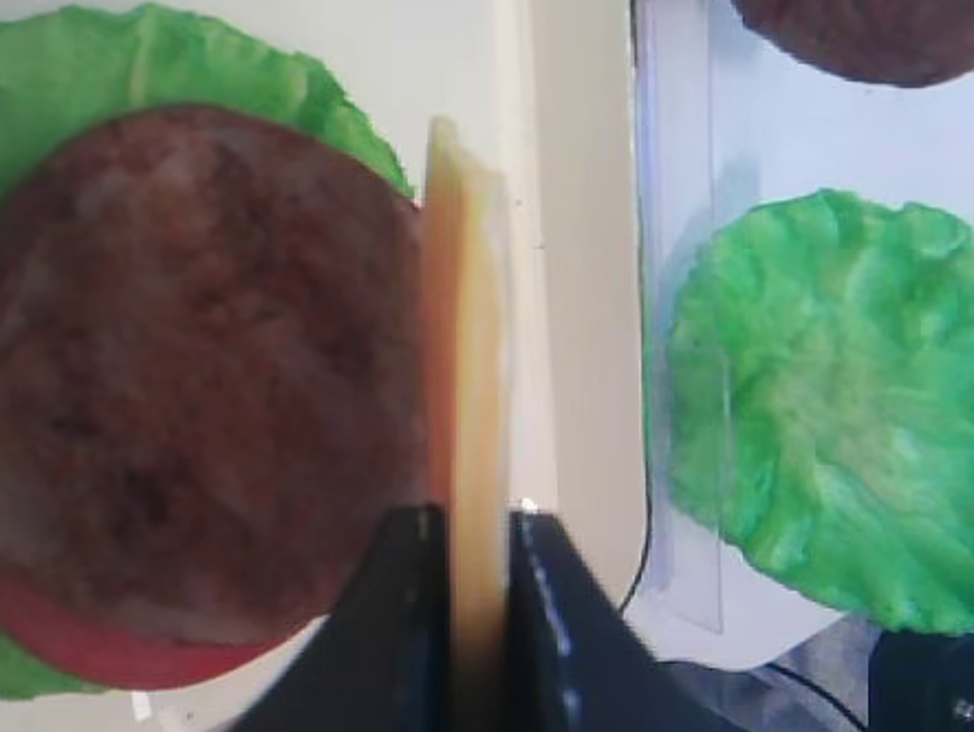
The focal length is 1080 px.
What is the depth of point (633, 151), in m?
0.250
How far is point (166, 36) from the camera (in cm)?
18.1
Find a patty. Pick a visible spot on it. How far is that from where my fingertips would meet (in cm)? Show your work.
Where the fingertips would meet: at (474, 555), depth ~ 12.1 cm
Patty: at (177, 411), depth ~ 17.3 cm
Ahead = object depth - fingertip depth = 17.3 - 12.1 = 5.2 cm
Right of the fingertips ~ -4.7 cm
Down from the fingertips ~ -1.1 cm
Straight-line distance = sqrt(ahead**2 + right**2 + down**2) = sqrt(5.2**2 + (-4.7)**2 + (-1.1)**2) = 7.1 cm
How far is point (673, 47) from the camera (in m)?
0.270
